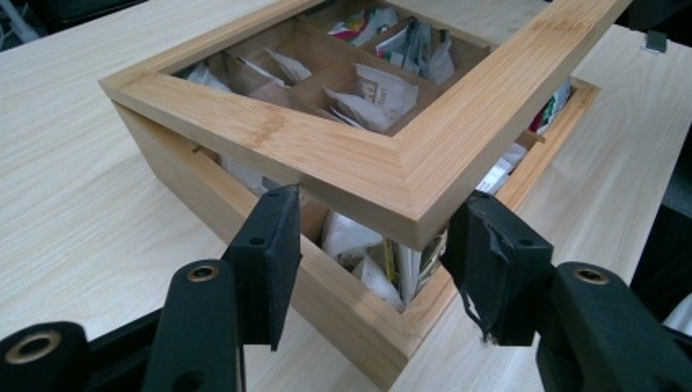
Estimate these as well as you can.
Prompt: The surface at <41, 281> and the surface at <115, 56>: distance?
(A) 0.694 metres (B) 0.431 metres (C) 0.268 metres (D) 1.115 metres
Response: C

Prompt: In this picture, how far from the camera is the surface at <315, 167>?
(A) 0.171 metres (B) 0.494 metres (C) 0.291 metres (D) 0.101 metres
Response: D

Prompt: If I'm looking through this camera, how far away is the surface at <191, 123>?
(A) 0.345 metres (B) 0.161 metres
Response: B

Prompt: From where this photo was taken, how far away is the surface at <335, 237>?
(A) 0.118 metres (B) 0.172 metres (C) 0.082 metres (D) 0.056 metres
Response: B

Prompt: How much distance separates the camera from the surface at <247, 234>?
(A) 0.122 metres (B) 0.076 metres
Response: B

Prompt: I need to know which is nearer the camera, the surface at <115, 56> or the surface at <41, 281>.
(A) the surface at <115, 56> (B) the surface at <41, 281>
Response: B

